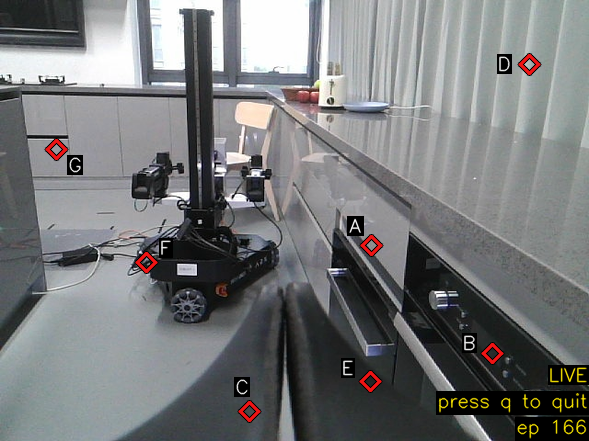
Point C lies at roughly 7 cm from the camera.
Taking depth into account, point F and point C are 242 cm apart.
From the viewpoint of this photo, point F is 236 cm away.
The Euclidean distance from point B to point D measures 102 cm.
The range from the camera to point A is 100 cm.
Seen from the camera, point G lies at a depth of 389 cm.
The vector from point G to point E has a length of 431 cm.
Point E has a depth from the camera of 7 cm.
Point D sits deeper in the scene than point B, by 72 cm.
